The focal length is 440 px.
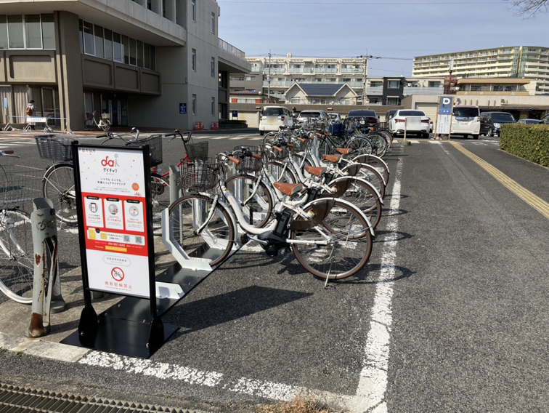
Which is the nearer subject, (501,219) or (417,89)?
(501,219)

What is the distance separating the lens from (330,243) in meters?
3.94

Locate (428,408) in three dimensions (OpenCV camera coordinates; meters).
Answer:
(0.82, 1.07, 2.32)

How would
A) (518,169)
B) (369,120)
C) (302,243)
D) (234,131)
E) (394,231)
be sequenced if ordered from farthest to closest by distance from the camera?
(234,131)
(369,120)
(518,169)
(394,231)
(302,243)

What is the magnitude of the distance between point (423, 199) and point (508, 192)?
1984 millimetres

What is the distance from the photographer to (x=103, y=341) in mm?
2980

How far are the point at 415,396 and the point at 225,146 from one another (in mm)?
14444

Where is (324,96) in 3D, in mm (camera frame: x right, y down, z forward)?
(8355, -18213, 72312)

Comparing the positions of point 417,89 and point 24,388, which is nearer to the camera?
point 24,388

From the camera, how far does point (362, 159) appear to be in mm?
7371

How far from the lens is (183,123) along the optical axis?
31969 millimetres

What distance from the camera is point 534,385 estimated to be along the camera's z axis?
251 cm

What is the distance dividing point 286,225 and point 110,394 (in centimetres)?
211

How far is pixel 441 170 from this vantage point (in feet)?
36.6

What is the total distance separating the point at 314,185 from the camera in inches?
174

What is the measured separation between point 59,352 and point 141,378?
671mm

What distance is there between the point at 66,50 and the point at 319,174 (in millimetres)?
21310

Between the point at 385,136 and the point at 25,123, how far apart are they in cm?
1922

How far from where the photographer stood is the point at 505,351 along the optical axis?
2861 mm

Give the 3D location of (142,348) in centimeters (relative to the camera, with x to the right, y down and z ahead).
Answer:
(-87, 94, 289)

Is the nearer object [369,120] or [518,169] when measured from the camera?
[518,169]

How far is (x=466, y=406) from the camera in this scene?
2.33 meters

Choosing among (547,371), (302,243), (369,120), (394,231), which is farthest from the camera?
(369,120)
